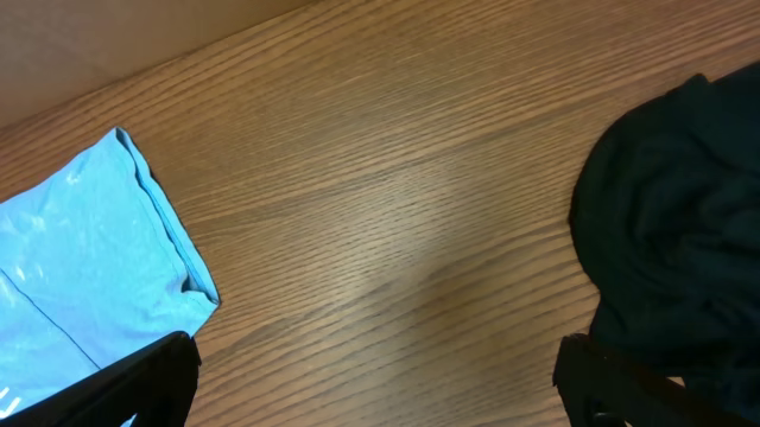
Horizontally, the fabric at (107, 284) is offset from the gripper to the left.
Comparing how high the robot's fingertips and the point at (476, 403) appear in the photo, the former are higher.
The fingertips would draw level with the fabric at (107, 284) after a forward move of 20.1 cm.
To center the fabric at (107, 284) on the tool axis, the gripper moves 23.4 cm to the left and 12.3 cm down.
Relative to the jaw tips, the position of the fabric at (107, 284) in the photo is higher.
